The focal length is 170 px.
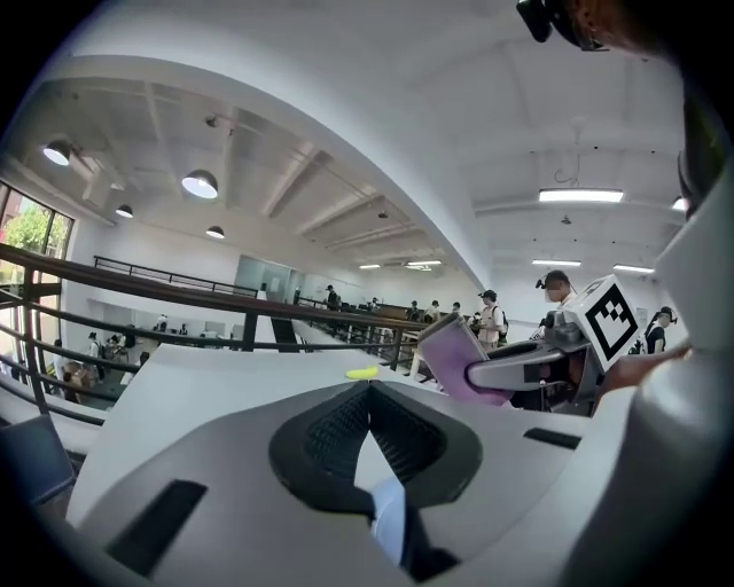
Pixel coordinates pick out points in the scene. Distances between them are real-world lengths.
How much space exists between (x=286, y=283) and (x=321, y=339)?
2.787 meters

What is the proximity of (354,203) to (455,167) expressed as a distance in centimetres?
243.6

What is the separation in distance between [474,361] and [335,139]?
1.507 metres

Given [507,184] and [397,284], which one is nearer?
[507,184]

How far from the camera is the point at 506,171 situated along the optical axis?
2.082 meters

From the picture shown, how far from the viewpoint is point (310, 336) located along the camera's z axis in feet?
16.478

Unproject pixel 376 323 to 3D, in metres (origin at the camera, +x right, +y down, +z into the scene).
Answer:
(0.078, 0.232, 1.416)

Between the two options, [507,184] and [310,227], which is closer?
[507,184]

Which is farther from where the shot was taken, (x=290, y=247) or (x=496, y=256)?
(x=290, y=247)

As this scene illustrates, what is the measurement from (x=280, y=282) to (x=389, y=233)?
4.187 meters

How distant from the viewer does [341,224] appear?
17.492ft

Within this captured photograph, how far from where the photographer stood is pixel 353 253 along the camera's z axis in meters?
6.472

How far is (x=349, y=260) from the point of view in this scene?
6445 mm

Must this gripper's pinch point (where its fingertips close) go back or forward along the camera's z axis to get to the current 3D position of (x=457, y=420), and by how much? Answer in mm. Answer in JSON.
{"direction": "back", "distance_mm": 53}

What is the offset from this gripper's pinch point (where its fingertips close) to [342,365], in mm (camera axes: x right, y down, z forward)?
(-132, 293, 716)

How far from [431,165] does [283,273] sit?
5734mm

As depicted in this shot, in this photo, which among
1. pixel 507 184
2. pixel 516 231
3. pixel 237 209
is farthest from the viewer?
pixel 237 209

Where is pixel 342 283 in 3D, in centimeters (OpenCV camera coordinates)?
(-90.2, -43.7, 620.1)

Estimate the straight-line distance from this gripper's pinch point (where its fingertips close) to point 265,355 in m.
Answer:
0.791

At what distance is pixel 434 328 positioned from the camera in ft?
0.644

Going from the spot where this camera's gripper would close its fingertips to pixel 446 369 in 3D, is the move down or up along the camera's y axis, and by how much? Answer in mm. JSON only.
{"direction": "down", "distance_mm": 37}

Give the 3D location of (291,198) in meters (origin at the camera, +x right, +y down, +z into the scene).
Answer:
(-2.176, -2.806, 4.400)

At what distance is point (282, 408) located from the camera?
0.067 meters

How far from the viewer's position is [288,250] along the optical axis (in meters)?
5.927

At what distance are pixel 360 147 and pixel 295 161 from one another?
9.344 ft

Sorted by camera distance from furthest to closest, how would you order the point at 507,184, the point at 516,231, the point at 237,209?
the point at 237,209, the point at 516,231, the point at 507,184

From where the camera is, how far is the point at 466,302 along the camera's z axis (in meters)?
5.031
